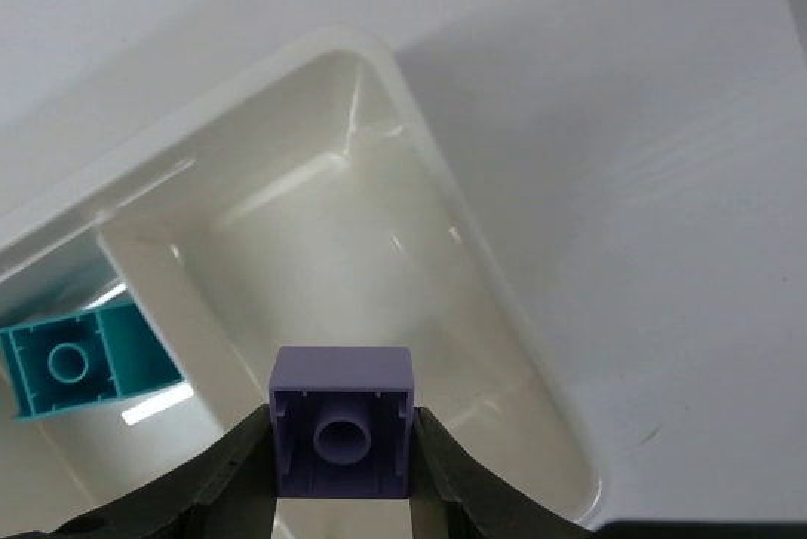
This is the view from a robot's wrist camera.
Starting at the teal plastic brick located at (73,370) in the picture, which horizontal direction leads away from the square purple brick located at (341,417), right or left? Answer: left
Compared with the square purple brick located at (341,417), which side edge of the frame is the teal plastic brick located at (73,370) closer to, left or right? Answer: left
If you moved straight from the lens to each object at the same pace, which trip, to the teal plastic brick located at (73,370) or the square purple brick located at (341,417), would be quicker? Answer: the square purple brick
